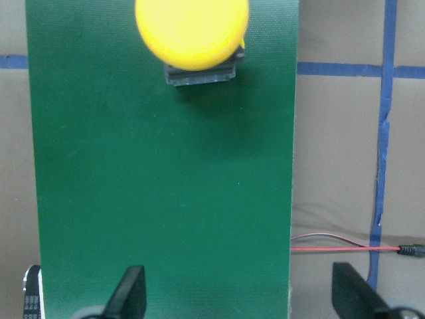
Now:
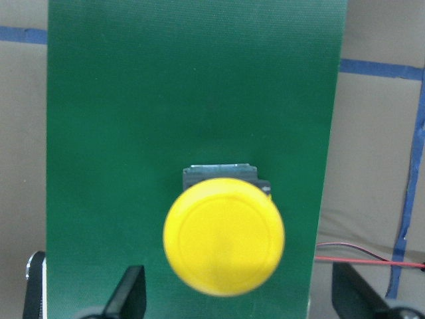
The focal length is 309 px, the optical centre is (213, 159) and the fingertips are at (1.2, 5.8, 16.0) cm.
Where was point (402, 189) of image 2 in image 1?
[372, 178]
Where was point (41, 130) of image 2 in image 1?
[28, 149]
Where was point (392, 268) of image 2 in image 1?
[371, 253]
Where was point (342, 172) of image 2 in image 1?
[315, 167]
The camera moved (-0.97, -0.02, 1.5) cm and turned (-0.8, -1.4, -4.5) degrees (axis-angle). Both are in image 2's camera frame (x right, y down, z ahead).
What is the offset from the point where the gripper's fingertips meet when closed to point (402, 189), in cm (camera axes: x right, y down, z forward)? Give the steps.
Same point in image 1: (372, 178)
Lens distortion: small
Without the rotation = (372, 178) rotated by (0.8, 1.4, 4.5) degrees = (380, 187)
Parallax in x = 380 − 402 = -22 px
Pixels from centre = 380 − 213 = 167 px
Depth = (focal length × move right − pixels from centre × move ahead) / parallax = (309 × (-0.97) − 167 × 1.5) / (-22) = (-299.73 − 250.5) / (-22) = -550.23 / (-22) = 25.0 cm
Right of the camera = (x − centre x) × depth / focal length = (402 − 213) × 25.0 / 309 = 15.3 cm
Down from the camera = (y − centre y) × depth / focal length = (189 − 159) × 25.0 / 309 = 2.4 cm
Offset = (right, down, depth) − fingertips = (15.3, 2.4, 25.0) − (1.2, 5.8, 16.0) = (14.1, -3.4, 9.0) cm
If I closed now, would that point be between the fingertips? no
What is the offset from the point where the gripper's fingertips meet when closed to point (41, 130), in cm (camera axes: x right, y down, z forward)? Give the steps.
Same point in image 1: (28, 149)
Lens distortion: small
Without the rotation = (28, 149) rotated by (0.8, 1.4, 4.5) degrees = (39, 131)
Parallax in x = 39 − 41 = -2 px, too small to triangulate
Depth by eye ≈ 23.3 cm
Right of the camera = (x − centre x) × depth / focal length = (41 − 213) × 23.3 / 309 = -13.0 cm
Down from the camera = (y − centre y) × depth / focal length = (130 − 159) × 23.3 / 309 = -2.2 cm
Offset = (right, down, depth) − fingertips = (-13.0, -2.2, 23.3) − (1.2, 5.8, 16.0) = (-14.2, -8.0, 7.3) cm
If I closed now, would that point be between the fingertips? no
